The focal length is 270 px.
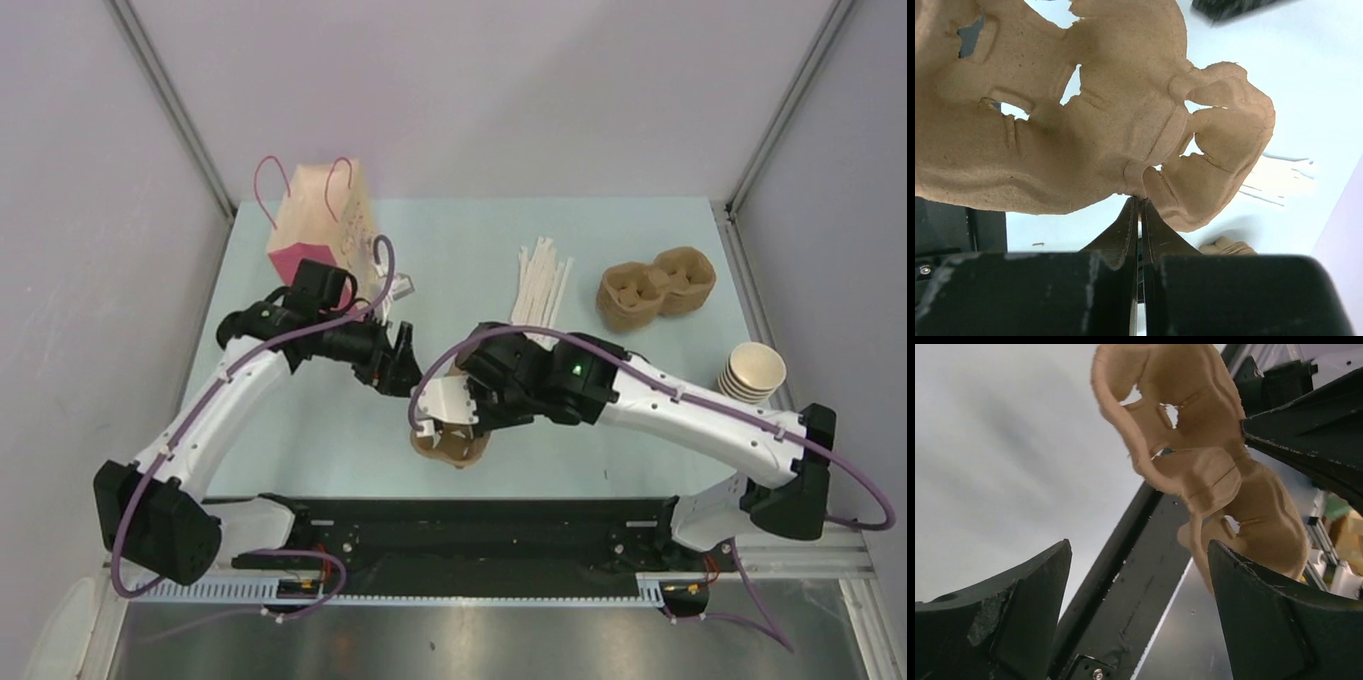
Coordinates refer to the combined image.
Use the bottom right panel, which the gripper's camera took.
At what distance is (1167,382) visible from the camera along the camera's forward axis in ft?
0.644

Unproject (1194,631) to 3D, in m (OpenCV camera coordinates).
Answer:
(0.098, 0.215, 0.500)

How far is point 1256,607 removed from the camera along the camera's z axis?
0.086 meters

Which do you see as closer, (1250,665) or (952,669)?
(952,669)

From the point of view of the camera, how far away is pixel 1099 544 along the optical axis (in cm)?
36.9

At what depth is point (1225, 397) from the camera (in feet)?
0.629

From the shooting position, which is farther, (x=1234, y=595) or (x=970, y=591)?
(x=1234, y=595)

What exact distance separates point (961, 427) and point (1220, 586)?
0.279 meters

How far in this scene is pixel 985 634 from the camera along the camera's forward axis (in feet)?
0.222

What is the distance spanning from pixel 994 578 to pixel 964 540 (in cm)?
21.8

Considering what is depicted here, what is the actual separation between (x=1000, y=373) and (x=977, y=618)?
296mm

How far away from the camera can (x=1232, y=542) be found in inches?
8.94

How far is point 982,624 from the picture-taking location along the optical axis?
67 mm

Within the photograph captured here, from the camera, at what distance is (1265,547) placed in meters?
0.220

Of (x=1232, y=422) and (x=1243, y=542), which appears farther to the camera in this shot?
(x=1243, y=542)

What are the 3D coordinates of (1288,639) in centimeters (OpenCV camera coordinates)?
(3.7, 3.1, 6.7)

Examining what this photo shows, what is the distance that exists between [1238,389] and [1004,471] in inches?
16.61
